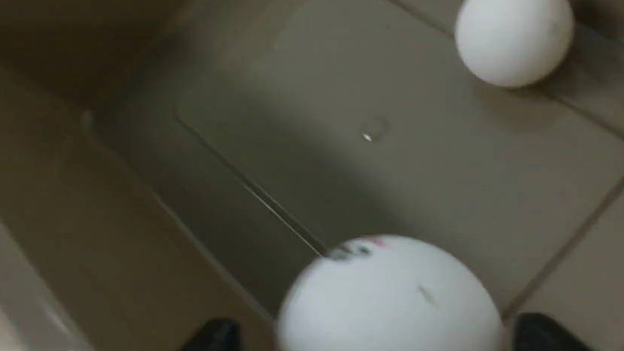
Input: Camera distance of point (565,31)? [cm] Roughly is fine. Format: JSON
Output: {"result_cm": 24}
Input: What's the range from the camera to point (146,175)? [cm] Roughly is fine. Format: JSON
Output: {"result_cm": 31}
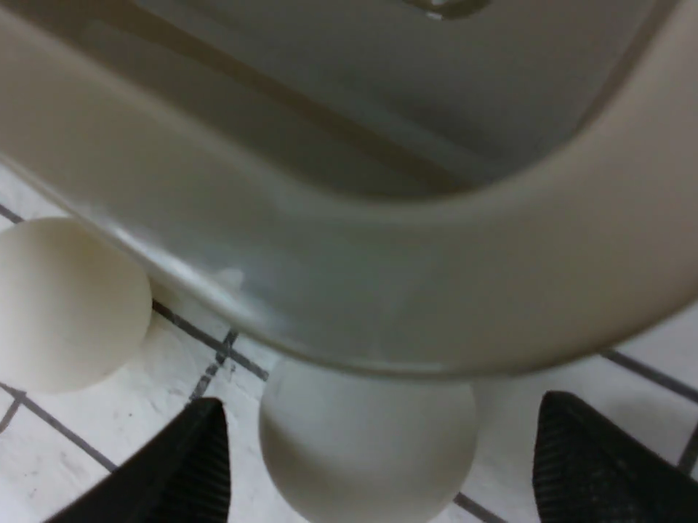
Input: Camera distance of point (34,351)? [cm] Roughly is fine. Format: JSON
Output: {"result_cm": 13}
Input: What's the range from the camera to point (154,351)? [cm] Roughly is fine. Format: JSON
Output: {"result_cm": 16}
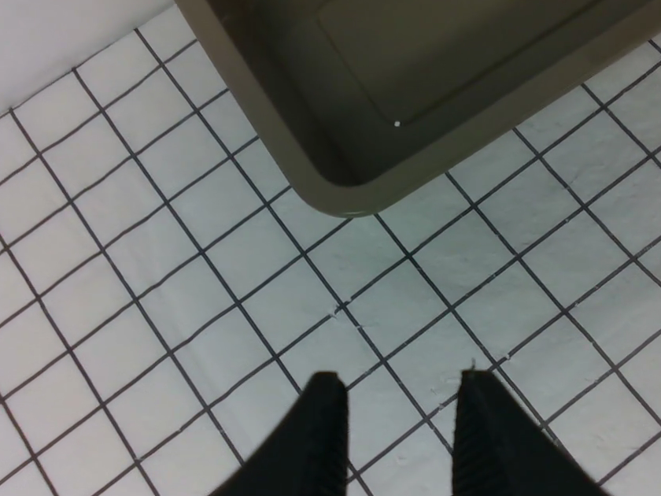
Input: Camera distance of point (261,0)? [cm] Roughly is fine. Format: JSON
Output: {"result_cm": 46}
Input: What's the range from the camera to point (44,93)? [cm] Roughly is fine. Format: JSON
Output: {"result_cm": 48}
